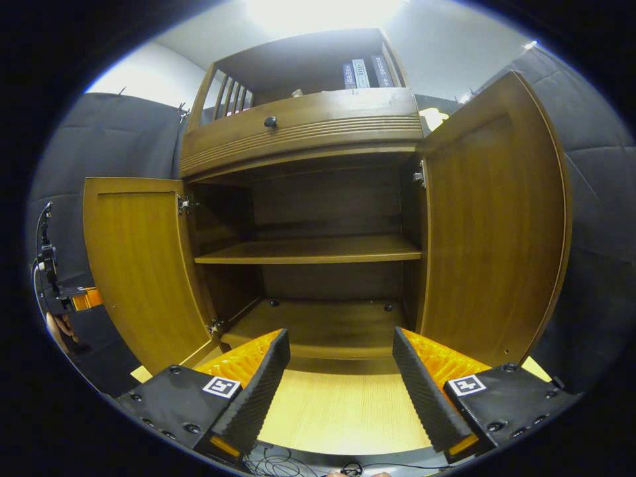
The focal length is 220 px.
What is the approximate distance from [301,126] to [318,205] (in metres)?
0.378

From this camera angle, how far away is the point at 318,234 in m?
0.732

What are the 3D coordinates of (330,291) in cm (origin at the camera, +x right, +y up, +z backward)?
(4.6, -22.7, -77.2)

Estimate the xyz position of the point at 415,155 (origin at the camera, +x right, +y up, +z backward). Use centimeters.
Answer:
(18.0, 18.1, -34.2)

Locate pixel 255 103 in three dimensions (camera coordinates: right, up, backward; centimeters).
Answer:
(-29.7, 67.6, -72.9)

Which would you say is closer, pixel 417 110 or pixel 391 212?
pixel 417 110

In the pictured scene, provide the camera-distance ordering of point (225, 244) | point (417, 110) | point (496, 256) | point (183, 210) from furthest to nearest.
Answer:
point (225, 244) → point (183, 210) → point (417, 110) → point (496, 256)

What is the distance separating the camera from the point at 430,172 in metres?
0.284

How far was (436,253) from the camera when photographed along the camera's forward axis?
295mm

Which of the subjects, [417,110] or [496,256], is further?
[417,110]

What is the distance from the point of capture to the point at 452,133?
0.186 metres

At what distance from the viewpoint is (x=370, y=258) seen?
39.0 centimetres

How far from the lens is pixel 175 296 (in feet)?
1.361

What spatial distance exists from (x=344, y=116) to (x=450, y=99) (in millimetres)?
1331

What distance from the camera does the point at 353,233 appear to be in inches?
27.66

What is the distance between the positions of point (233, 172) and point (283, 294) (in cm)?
57.6

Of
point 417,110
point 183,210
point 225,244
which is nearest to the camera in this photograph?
point 417,110

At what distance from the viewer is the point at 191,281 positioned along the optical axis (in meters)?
0.470

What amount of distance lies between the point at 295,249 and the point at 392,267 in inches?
14.87

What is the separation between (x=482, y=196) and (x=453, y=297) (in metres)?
0.157

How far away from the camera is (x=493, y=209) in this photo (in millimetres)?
141

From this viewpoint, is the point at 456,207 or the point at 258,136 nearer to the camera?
the point at 456,207

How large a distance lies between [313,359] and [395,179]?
2.296ft
